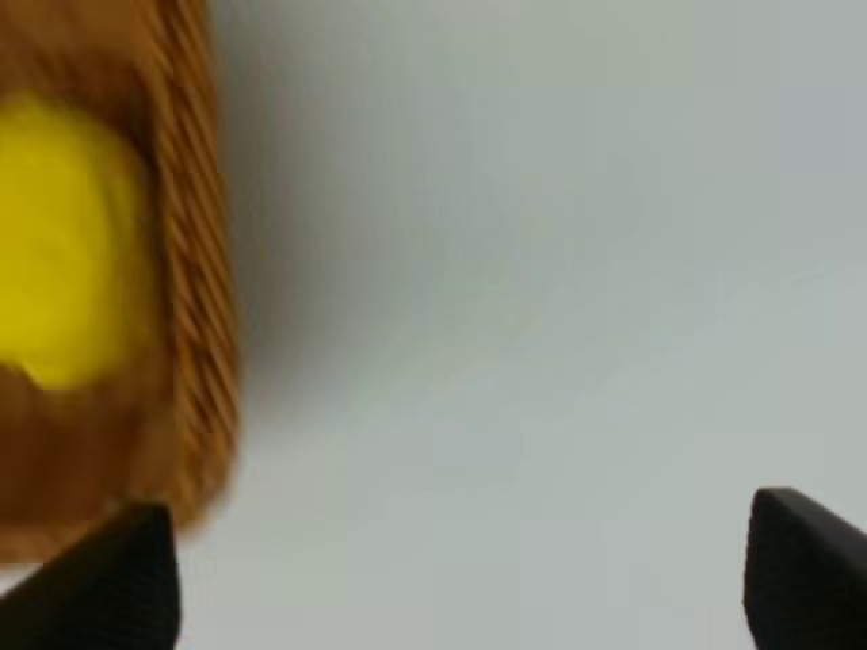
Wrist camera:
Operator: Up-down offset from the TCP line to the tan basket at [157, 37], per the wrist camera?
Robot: Looks like 6.2 centimeters up.
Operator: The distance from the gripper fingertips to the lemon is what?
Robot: I estimate 16.3 centimeters.
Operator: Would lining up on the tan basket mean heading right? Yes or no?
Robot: No.
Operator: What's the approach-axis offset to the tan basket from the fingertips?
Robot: Approx. 14.7 centimeters.
